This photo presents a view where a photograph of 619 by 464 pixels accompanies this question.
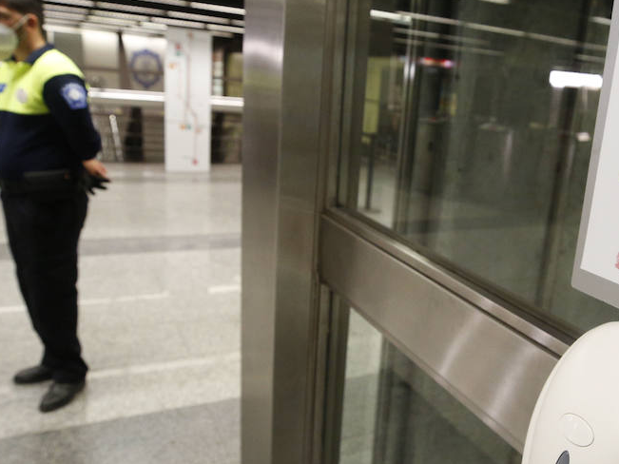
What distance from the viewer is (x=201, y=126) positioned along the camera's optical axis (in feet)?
28.4

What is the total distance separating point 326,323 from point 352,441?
0.43 meters

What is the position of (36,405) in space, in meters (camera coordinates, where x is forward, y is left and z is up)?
(2.86, 1.17, -0.77)

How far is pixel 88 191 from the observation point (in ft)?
8.65

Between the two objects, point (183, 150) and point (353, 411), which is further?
point (183, 150)

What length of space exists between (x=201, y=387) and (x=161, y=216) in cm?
347

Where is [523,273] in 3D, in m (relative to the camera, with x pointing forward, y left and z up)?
(1.52, -0.58, -0.11)

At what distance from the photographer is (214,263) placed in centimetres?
477

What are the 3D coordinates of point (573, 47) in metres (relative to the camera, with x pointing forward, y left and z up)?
(1.36, -0.64, 0.45)

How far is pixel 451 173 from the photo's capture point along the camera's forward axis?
1619mm

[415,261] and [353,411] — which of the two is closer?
[415,261]

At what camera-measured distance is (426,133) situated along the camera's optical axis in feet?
5.41

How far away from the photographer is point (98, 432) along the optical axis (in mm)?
2642

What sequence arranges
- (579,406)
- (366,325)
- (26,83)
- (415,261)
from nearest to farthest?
(579,406) < (415,261) < (366,325) < (26,83)

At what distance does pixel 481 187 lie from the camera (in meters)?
1.59

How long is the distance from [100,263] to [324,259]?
3.65 metres

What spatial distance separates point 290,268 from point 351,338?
0.87 ft

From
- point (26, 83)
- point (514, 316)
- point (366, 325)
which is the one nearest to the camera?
point (514, 316)

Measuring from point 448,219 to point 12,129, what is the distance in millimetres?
1714

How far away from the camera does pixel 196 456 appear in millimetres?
2465

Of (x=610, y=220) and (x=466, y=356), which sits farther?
(x=466, y=356)

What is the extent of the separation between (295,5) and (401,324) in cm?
68

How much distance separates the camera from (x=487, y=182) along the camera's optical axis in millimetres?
1590
